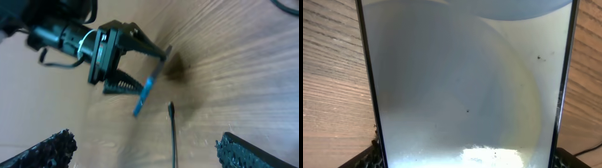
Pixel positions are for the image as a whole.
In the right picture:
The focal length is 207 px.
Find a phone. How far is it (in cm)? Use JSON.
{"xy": [465, 77], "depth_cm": 7.7}
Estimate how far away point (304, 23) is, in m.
0.097
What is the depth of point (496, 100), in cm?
8.0
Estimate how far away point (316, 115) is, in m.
0.157
